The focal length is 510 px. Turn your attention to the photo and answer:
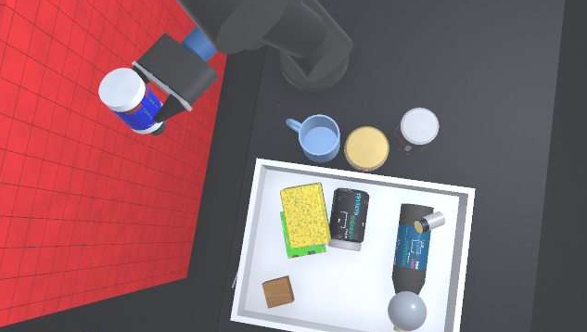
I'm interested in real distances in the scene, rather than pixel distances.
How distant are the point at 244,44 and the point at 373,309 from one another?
0.584 m

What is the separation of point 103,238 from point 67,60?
1.437ft

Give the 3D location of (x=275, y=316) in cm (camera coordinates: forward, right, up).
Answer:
(98.1, -3.4, -28.8)

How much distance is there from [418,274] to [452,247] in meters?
0.104

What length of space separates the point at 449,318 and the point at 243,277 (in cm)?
38.1

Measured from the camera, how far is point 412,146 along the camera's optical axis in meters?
0.930

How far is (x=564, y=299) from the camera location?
5.803ft

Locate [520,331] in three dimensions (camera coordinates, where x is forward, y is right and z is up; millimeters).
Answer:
(953, 419, -305)

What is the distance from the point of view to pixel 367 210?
100.5 cm

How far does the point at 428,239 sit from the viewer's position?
3.093ft

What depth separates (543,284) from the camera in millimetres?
1781

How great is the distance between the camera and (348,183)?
101.6 cm

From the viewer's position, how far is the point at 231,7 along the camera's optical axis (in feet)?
1.818

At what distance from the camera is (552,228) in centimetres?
180.3
